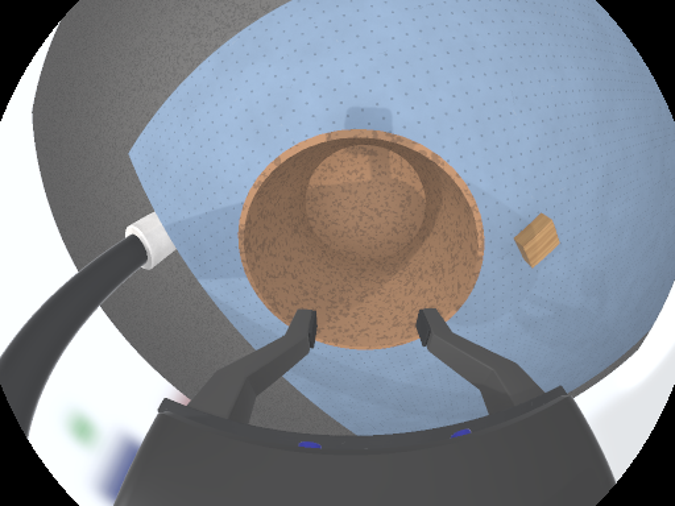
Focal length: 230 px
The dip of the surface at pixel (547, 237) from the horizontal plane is 1°.
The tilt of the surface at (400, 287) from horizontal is 87°.
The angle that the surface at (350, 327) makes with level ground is 89°.
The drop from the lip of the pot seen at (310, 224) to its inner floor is 11.3 cm.
